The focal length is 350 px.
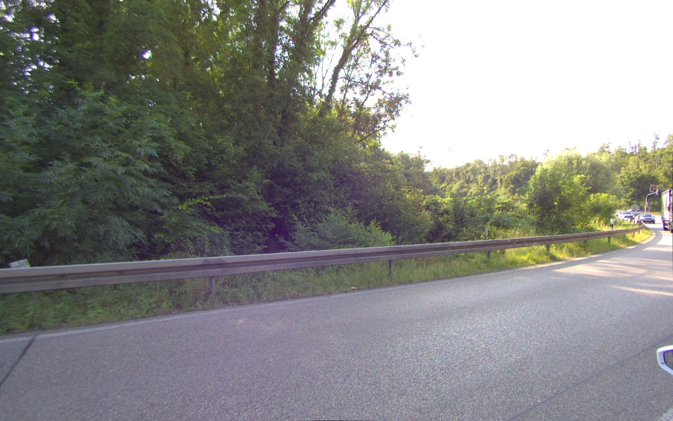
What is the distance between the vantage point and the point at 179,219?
26.5ft

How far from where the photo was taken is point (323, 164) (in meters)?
15.5

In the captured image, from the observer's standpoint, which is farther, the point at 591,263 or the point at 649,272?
the point at 591,263

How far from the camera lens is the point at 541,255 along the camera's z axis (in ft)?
38.6

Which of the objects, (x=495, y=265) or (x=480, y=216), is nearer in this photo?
(x=495, y=265)

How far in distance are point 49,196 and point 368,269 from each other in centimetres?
591

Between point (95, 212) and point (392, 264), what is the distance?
6776mm

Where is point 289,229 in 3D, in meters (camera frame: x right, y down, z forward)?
(-2.12, 0.69, 14.75)

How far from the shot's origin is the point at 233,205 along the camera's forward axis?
1240 cm

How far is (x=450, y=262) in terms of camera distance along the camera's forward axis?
945 cm

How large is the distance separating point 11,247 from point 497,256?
11.4m

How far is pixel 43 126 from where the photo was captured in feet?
23.1

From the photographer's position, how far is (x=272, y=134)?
14.9 m

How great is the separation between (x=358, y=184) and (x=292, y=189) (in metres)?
3.21

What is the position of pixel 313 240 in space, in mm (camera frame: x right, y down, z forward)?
(-869, 891, 11590)

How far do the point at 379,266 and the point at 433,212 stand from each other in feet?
50.8

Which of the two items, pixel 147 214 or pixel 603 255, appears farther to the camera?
pixel 603 255

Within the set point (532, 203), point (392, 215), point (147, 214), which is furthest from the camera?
point (532, 203)

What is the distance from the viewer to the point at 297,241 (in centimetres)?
1217

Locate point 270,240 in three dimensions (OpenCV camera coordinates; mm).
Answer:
(-3131, 1227, 15844)

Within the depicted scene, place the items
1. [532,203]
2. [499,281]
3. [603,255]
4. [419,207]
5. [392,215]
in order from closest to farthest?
1. [499,281]
2. [603,255]
3. [392,215]
4. [532,203]
5. [419,207]

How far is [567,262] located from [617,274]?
2.29 m

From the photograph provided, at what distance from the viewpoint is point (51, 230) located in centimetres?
532
